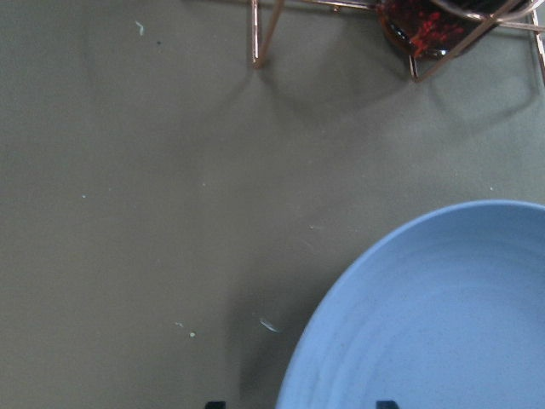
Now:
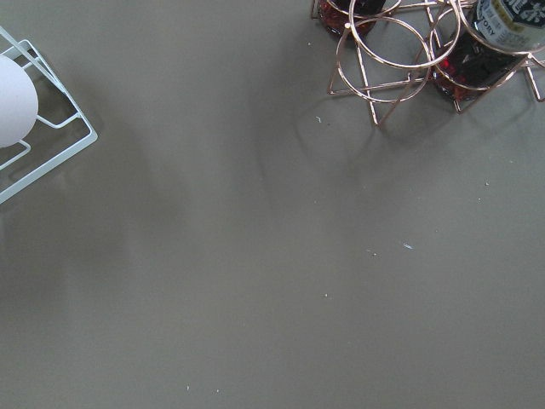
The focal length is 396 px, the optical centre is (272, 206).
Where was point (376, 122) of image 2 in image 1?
[255, 59]
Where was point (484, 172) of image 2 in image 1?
[443, 199]
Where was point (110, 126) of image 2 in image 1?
out of view
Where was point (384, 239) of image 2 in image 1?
[222, 302]
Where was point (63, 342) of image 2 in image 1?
out of view
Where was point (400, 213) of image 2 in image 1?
[268, 252]
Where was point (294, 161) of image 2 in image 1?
[61, 101]
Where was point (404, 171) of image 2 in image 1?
[292, 168]
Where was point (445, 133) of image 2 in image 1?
[385, 112]
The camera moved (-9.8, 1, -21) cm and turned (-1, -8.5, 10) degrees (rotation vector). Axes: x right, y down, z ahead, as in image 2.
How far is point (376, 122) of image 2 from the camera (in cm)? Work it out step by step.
Match in image 1: (255, 59)
Lens distortion: small
Without the rotation = (255, 59) rotated by (1, 8.5, -10) degrees = (288, 51)
Disparity in x = 288 - 376 = -88 px
Pixels from centre = 288 - 272 = 16 px
Depth = (focal length * move right - pixels from centre * move ahead) / disparity = (396 * (-9.8) - 16 * (-21)) / (-88) = (-3880.8 - (-336)) / (-88) = -3544.8 / (-88) = 40.3 cm
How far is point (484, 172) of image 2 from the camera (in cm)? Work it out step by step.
Match in image 1: (443, 199)
Lens distortion: small
Without the rotation = (443, 199) rotated by (1, 8.5, -10) degrees = (513, 154)
Disparity in x = 513 - 484 = 29 px
Pixels from centre = 513 - 272 = 241 px
Depth = (focal length * move right - pixels from centre * move ahead) / disparity = (396 * (-9.8) - 241 * (-21)) / 29 = (-3880.8 - (-5061)) / 29 = 1180.2 / 29 = 40.7 cm
